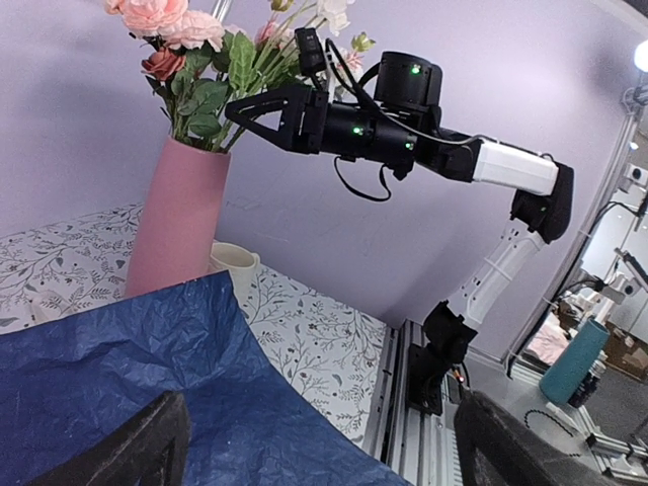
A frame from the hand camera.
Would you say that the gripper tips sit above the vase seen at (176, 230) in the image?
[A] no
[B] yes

A

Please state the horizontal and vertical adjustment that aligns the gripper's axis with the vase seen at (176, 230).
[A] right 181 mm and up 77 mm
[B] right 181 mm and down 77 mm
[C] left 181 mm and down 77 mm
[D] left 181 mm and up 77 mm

C

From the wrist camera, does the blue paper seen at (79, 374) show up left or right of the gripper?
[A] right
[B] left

B

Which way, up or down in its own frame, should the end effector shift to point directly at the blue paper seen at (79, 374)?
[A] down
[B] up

A

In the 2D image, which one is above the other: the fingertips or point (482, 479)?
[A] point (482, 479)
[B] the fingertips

B

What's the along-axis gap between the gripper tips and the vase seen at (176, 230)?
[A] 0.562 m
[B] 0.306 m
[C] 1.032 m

B

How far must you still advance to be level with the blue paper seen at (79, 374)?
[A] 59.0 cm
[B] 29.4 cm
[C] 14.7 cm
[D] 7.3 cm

C

